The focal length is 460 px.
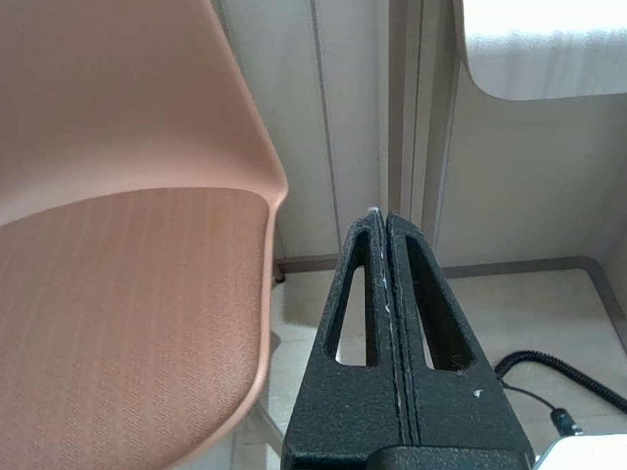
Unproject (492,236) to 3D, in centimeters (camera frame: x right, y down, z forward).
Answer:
(41.4, 0.3, 103.2)

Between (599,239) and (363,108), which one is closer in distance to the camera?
(363,108)

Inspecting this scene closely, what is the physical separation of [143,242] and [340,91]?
1.282 ft

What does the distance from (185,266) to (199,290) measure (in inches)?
1.50

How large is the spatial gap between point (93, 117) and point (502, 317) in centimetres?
85.6

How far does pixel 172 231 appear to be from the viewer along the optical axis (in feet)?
1.796

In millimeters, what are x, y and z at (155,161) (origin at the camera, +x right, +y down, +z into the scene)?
(-200, -93, 598)

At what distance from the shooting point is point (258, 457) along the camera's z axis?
2.835ft

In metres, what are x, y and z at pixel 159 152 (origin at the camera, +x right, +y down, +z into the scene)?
(-0.194, -0.104, 0.592)

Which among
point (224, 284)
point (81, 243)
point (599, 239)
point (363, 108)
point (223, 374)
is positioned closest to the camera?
point (223, 374)

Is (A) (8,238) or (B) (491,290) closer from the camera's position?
(A) (8,238)

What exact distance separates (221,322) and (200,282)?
57mm

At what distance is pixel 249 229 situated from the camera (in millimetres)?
533

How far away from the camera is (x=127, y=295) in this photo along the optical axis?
50.4 cm

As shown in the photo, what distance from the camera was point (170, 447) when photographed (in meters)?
0.403

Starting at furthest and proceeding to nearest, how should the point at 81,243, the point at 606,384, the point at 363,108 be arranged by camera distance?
1. the point at 606,384
2. the point at 363,108
3. the point at 81,243

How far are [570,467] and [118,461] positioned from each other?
1.658ft

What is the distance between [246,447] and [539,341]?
2.090 ft

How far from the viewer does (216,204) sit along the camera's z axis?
0.563m

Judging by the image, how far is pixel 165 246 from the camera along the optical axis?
1.761ft

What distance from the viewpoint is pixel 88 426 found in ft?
1.400

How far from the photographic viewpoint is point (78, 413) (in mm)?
436

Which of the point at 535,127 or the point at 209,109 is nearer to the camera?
the point at 209,109
